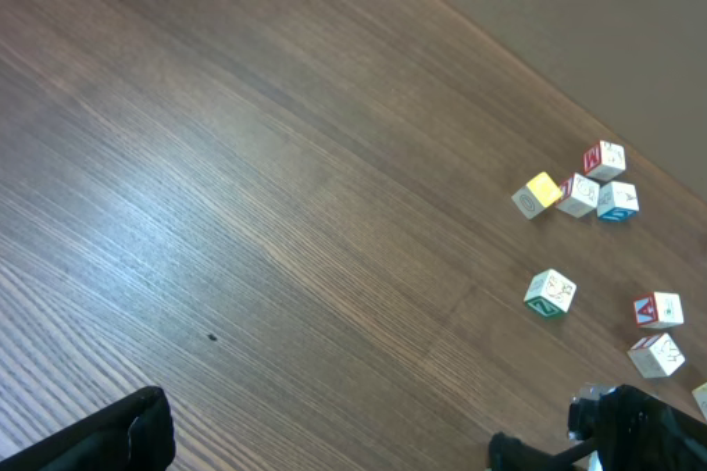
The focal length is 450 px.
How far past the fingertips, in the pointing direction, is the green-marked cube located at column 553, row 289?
Around 27.7 cm.
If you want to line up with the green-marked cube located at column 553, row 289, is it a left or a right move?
Right.
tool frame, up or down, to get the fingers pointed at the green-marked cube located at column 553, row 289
Down.
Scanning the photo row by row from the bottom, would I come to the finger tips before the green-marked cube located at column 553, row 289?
Yes.
